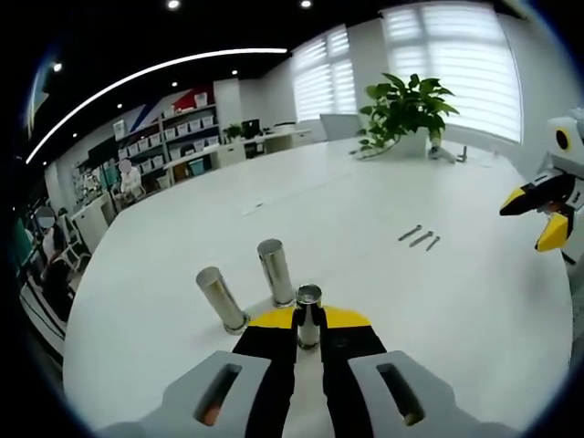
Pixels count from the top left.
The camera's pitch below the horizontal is 28 degrees.
